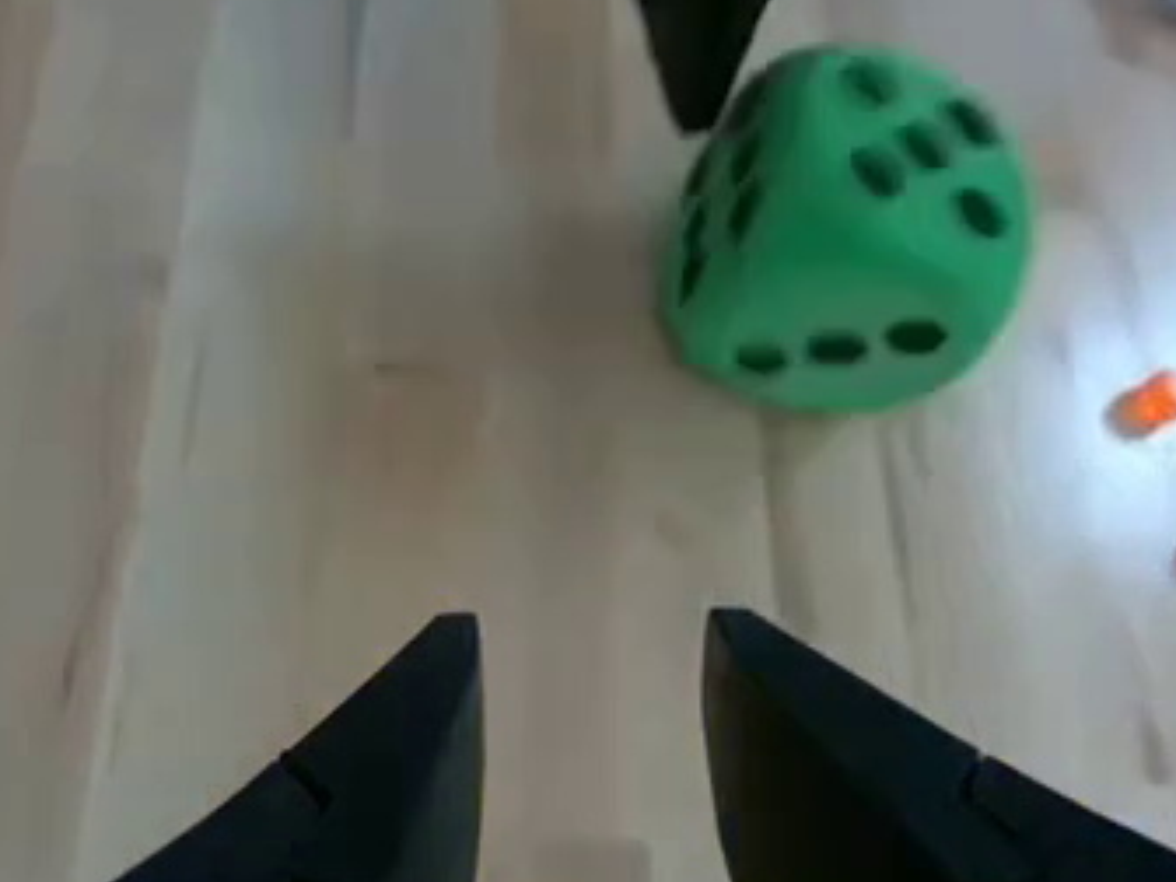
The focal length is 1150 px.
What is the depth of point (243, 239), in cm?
32.1
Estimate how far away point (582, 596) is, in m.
0.31
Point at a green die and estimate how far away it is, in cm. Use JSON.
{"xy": [852, 243], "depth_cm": 29.1}
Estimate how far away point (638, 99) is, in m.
0.40
